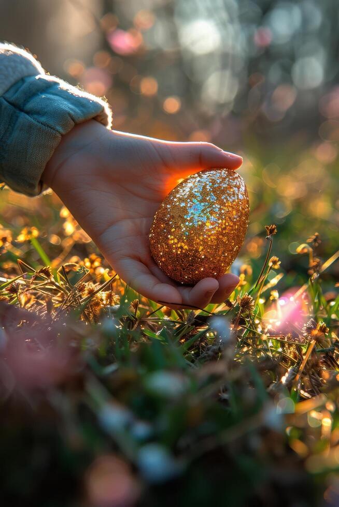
### For my lab report, what is the width of the golden glitter egg located at (201, 225)? A rough figure will do.
43 millimetres.

### At what distance from the camera does the golden glitter egg located at (201, 225) appear? A rough figure will do.
296 millimetres.

